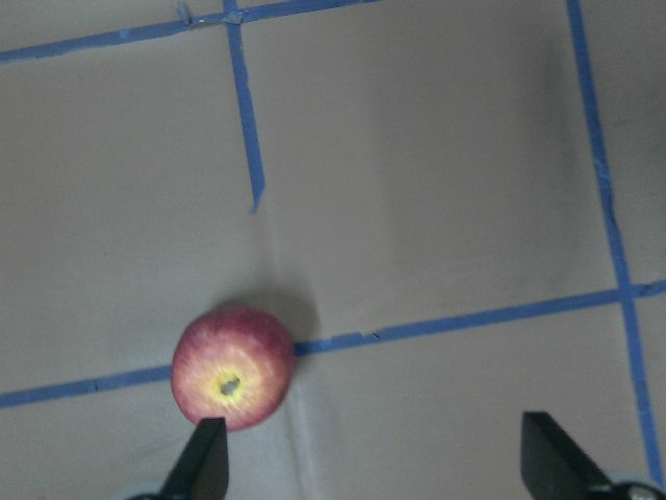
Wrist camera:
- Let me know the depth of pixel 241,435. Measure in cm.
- 34.0 centimetres
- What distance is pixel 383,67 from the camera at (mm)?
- 339 millimetres
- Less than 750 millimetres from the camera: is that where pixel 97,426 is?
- yep
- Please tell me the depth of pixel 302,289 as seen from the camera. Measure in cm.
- 33.9 centimetres
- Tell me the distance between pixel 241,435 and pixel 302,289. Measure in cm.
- 11.2 centimetres
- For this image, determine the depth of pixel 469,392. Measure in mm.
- 340 millimetres
